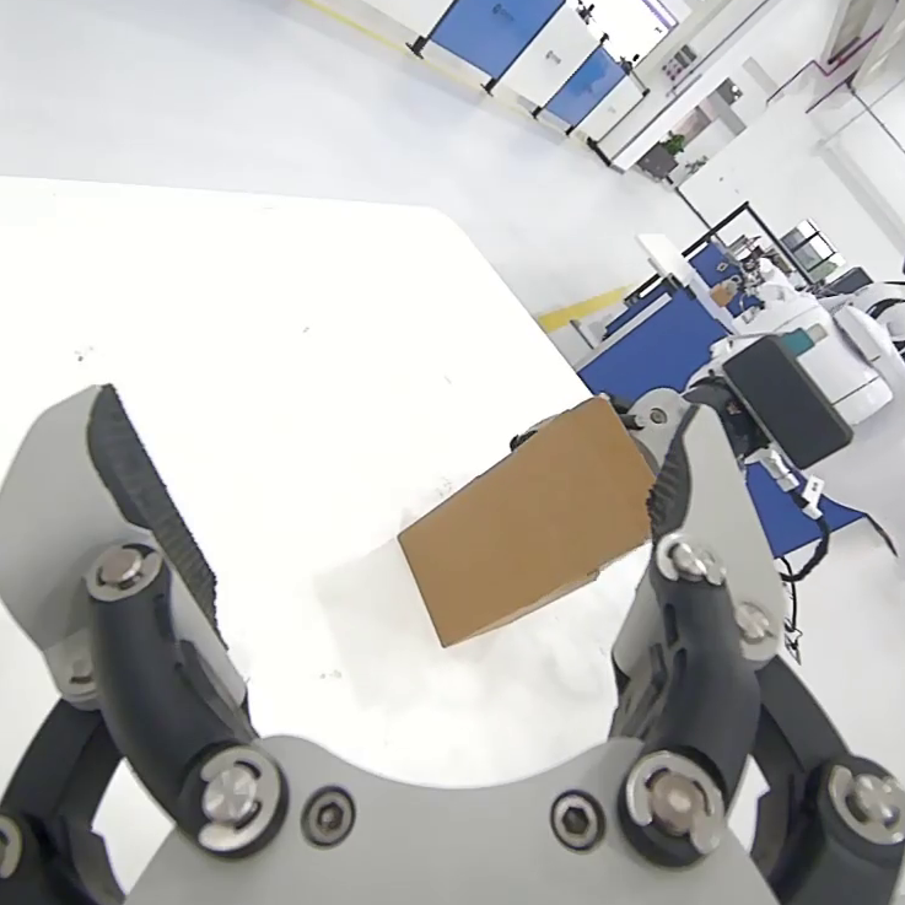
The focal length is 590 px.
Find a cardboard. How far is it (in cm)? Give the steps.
Location: (564, 504)
Opposite edges: (491, 469), (569, 591)
Span in pixels = sqrt((569 - 491)^2 + (591 - 469)^2) = 145 px
Physical span ≈ 8.3 cm
Depth = focal length * physical span / span in pixels = 590 * 8.3 / 145 = 33.8 cm
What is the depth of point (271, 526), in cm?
34.1
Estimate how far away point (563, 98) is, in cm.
580.7
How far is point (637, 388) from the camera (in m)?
1.35
